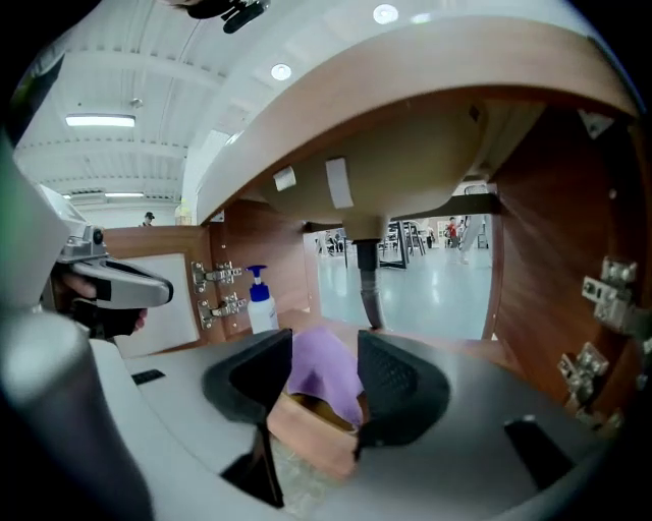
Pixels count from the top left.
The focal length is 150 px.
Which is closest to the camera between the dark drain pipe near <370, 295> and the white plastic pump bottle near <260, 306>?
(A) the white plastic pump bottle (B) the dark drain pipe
(A)
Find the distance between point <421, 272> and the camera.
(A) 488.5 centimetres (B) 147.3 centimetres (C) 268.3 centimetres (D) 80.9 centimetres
(B)
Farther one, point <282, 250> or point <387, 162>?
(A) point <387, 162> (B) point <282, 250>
(B)
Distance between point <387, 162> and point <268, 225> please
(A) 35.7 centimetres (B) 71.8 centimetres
(A)
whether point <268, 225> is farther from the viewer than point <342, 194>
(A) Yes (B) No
(A)
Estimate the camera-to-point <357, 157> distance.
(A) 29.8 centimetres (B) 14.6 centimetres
(B)
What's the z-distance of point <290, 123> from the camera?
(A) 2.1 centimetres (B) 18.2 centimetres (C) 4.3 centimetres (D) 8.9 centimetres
(D)
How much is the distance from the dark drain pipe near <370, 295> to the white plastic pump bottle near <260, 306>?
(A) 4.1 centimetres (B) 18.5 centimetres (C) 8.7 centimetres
(B)
